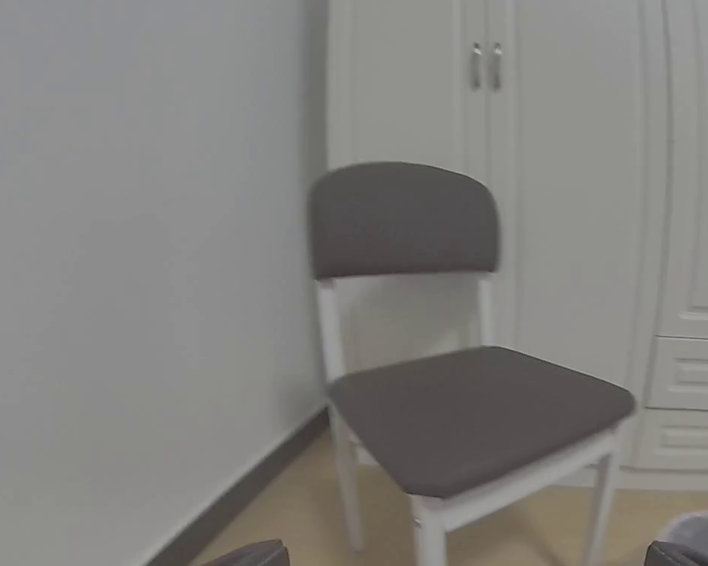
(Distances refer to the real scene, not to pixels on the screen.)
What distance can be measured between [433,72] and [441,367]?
675 millimetres

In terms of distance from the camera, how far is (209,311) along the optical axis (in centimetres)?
93.5

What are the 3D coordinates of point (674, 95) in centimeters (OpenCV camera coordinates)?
(64.2, -44.6, 62.4)

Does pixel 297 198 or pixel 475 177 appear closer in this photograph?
pixel 475 177

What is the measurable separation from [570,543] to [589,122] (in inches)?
37.22

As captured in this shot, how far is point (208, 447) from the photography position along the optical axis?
88.8 cm

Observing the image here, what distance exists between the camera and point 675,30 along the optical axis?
1.968 feet

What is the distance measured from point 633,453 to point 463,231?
27.88 inches

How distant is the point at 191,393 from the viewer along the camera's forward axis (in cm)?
86.1

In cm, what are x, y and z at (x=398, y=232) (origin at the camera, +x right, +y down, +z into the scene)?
(7.6, -9.1, 70.1)

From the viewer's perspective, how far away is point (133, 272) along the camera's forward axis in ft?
2.48

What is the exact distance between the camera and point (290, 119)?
3.986 feet

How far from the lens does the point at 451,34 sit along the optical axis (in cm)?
83.0

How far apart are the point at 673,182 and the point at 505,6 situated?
54.9cm

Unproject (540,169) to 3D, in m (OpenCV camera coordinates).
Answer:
(0.389, -0.261, 0.780)

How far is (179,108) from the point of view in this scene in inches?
33.24

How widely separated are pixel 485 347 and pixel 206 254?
67.1cm

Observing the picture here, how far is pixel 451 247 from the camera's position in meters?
0.74

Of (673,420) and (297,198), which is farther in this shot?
(297,198)

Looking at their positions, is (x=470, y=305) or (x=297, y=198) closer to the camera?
(x=470, y=305)

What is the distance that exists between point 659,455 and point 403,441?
0.80 meters
